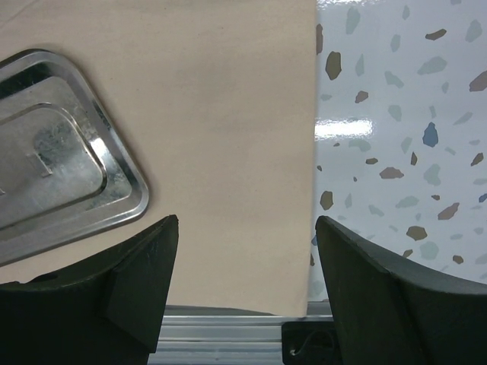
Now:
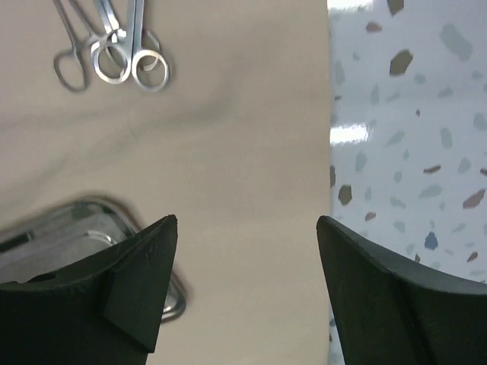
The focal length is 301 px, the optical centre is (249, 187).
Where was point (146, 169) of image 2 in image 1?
[109, 19]
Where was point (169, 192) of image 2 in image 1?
[134, 53]
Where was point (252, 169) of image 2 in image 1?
[227, 24]
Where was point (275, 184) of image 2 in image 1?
[253, 46]
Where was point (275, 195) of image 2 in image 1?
[253, 61]
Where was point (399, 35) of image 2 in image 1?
out of view
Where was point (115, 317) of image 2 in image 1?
on the gripper
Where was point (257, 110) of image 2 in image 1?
out of view
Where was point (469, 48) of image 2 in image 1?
out of view
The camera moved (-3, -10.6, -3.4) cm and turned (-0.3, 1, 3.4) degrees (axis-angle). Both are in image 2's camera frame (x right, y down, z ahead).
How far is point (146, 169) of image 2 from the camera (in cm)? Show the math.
Same point in image 1: (109, 19)
Lens distortion: small
Corrected for the turn = (109, 19) rotated by (0.3, -1, -3.4) degrees = (92, 24)
Disparity in y = 24 - 169 = -145 px
Pixels from centre = 24 - 187 = -163 px
Depth = (focal length * move down - pixels from centre * move ahead) / disparity = (301 * (-10.6) - (-163) * (-3.4)) / (-145) = (-3190.6 - 554.2) / (-145) = -3744.8 / (-145) = 25.8 cm
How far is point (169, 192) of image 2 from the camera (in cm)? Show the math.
Same point in image 1: (134, 53)
Lens distortion: small
Corrected for the turn = (134, 53) rotated by (0.3, -1, -3.4) degrees = (120, 57)
Disparity in y = 57 - 192 = -135 px
Pixels from centre = 57 - 187 = -130 px
Depth = (focal length * move down - pixels from centre * move ahead) / disparity = (301 * (-10.6) - (-130) * (-3.4)) / (-135) = (-3190.6 - 442) / (-135) = -3632.6 / (-135) = 26.9 cm
